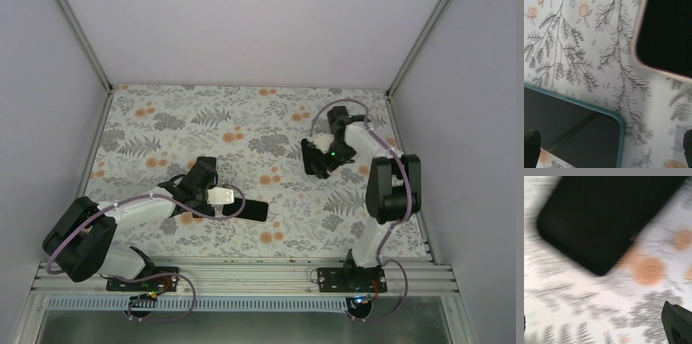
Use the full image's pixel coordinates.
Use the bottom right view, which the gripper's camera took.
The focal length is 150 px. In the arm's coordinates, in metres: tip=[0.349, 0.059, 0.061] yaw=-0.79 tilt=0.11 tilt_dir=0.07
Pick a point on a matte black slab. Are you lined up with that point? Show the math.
Matte black slab: at (608, 218)
Spot straight below the gripper: (592, 277)
Offset right in the picture ≈ 0.014 m
Offset up in the picture ≈ 0.055 m
Picture right, in the arm's axes = (cos(yaw), sin(yaw)) = (cos(-0.79), sin(-0.79)) = (0.704, -0.710)
Picture up, in the arm's axes = (-sin(yaw), cos(yaw)) = (0.710, 0.704)
Move = offset right · picture right + offset up · picture up = 0.014 · (0.704, -0.710) + 0.055 · (0.710, 0.704) = (0.049, 0.029) m
New position = tip + move = (0.349, 0.059) + (0.049, 0.029) = (0.398, 0.088) m
Length of the move = √(0.049² + 0.029²) = 0.057 m
Lined up (within 0.02 m)? 0.057 ≥ 0.02, so no
